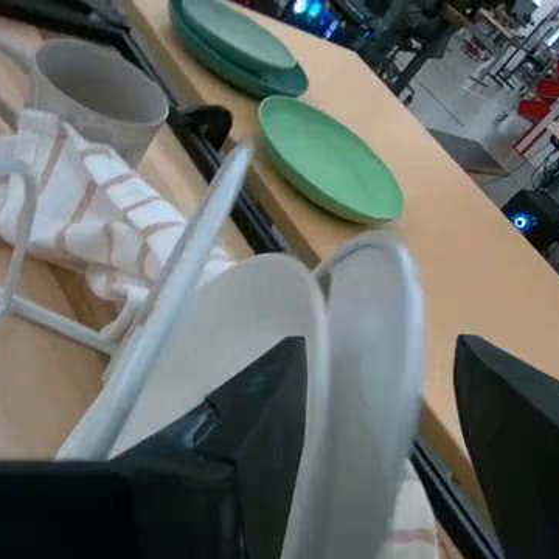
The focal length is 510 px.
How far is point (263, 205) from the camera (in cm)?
61.7
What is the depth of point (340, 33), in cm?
274.9
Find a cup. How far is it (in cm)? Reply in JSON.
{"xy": [90, 87], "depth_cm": 42.3}
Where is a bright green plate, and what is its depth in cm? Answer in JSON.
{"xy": [322, 156], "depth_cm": 74.8}
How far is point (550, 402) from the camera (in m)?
0.073
